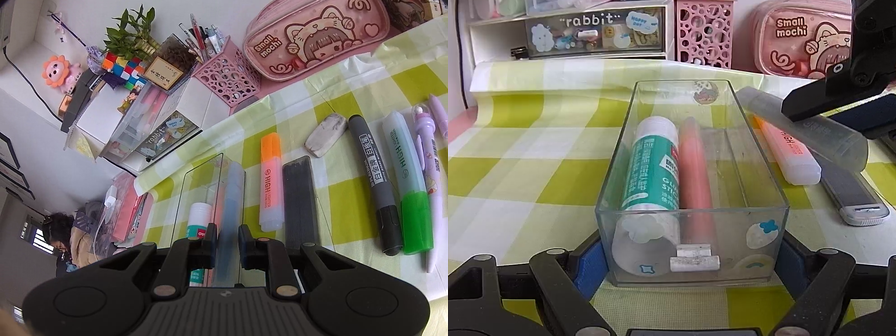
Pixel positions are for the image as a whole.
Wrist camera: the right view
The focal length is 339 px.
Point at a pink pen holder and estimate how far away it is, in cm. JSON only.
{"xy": [703, 31], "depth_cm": 38.7}
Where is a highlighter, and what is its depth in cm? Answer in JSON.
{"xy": [813, 128], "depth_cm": 14.6}
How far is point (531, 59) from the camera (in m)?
0.313
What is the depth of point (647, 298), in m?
0.132
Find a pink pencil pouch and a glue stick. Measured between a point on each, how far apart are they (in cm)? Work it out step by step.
Pink pencil pouch: at (799, 38), depth: about 36.4 cm
Glue stick: at (645, 164), depth: about 16.9 cm
Difference in the image plane: about 20.5 cm
Depth difference = 36.4 - 16.9 = 19.5 cm
Total distance = sqrt(difference in the image plane^2 + depth difference^2) = sqrt(20.5^2 + 19.5^2) = 28.3 cm
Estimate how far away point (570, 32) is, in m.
0.300
